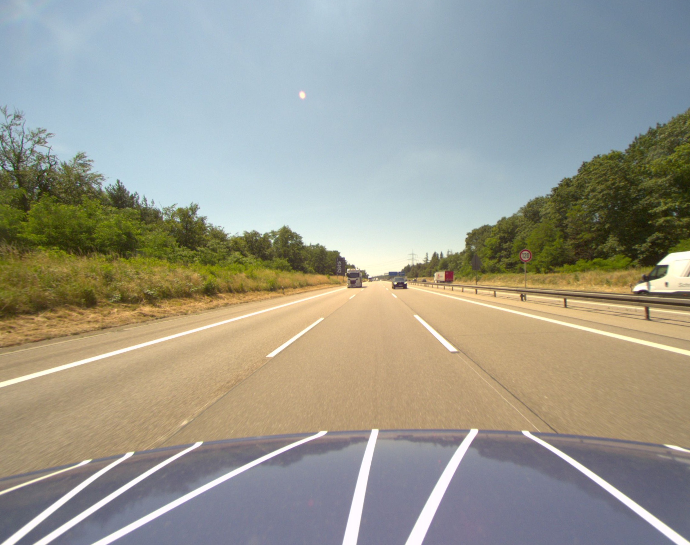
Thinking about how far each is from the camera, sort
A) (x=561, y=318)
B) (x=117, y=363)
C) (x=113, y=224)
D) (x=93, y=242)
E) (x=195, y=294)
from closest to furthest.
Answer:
(x=117, y=363) → (x=561, y=318) → (x=195, y=294) → (x=93, y=242) → (x=113, y=224)

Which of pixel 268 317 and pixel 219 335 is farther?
pixel 268 317

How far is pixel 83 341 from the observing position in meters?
10.1

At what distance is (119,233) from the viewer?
86.9 ft

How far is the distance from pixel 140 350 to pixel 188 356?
2255 millimetres

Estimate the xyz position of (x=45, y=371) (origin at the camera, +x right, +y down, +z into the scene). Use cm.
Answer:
(-609, 206, 668)

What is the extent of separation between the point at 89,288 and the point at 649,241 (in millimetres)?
63750

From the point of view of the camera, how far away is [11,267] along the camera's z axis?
509 inches

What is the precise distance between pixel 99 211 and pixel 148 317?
19346mm

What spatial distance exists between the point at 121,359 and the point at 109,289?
30.9ft

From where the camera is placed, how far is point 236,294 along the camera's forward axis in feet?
82.8

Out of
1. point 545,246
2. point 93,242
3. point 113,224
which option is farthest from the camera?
point 545,246

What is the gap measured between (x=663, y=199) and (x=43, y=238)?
71556mm

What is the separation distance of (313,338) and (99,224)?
80.9 ft

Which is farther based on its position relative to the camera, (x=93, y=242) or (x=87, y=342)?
(x=93, y=242)

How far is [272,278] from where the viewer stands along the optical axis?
37067mm

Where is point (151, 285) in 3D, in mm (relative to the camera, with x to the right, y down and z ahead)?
(-10347, 785, 17145)

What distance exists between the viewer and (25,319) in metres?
11.0

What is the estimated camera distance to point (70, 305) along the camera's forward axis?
41.5 ft

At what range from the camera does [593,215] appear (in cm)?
5289

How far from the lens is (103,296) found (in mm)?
14010

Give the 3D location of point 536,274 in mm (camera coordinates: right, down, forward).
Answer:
(37996, 527, 53976)

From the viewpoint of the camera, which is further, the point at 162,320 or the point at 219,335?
the point at 162,320
